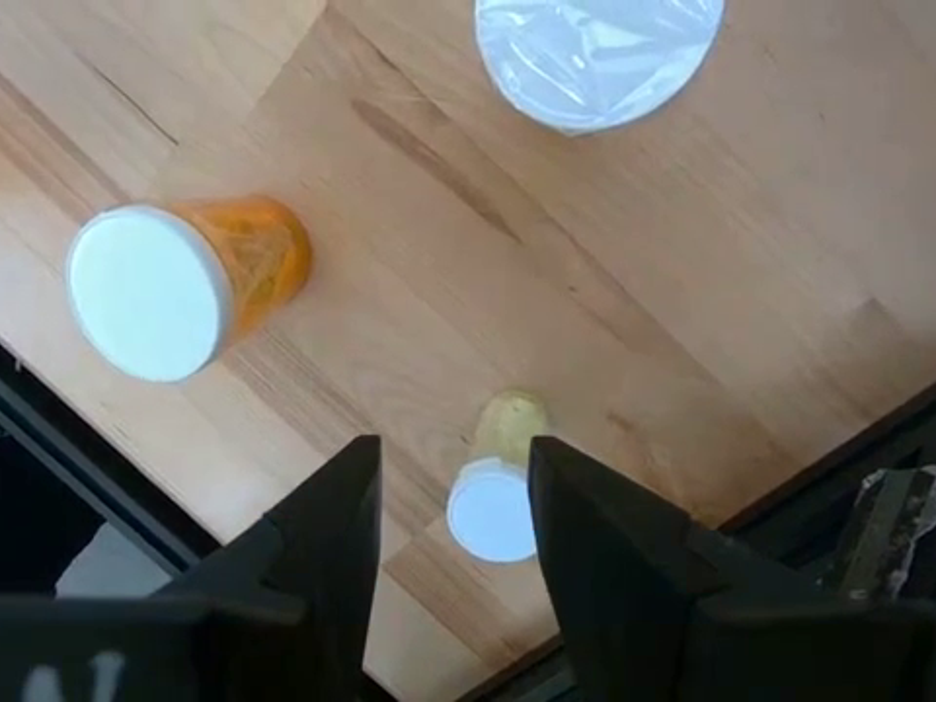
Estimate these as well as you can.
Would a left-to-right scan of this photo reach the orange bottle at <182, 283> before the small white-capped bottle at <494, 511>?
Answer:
yes
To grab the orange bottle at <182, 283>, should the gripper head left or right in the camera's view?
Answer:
left
